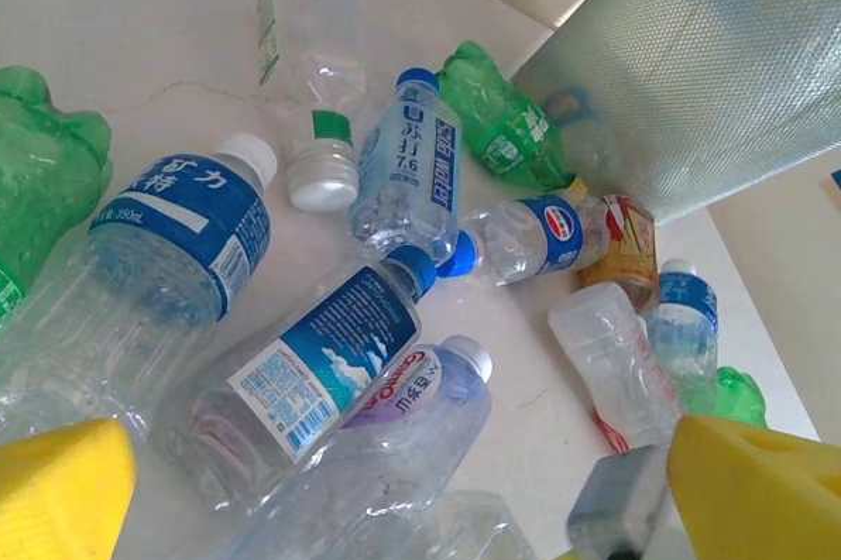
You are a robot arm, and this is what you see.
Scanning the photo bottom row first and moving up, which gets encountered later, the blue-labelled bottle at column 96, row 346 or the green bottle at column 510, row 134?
the green bottle
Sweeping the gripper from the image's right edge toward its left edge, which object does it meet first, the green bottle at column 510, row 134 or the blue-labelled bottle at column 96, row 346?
the green bottle
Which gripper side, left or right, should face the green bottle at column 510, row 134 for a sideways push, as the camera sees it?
right
